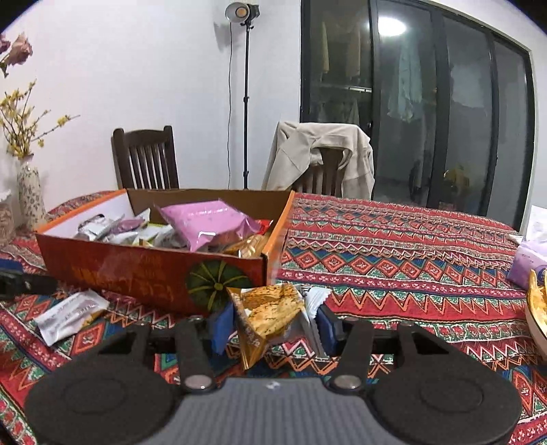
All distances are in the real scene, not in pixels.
Please compute the straight-line distance between the spot at pixel (177, 320) and the spot at pixel (91, 74).
Approx. 95.3 centimeters
In terms of depth, which comes first from the camera: the spot at pixel (299, 206) or the spot at pixel (106, 150)?
The spot at pixel (299, 206)
What is the depth value of the spot at pixel (91, 74)?
Approx. 56.3 centimeters
camera to the spot at pixel (304, 200) distance pls
Approx. 60.2 centimeters
depth check: the spot at pixel (231, 200) vs the spot at pixel (177, 320), which is farther
The spot at pixel (231, 200)
How much distance lies between the spot at pixel (106, 150) and the spot at pixel (304, 200), point to point?
Approx. 77.3 centimeters
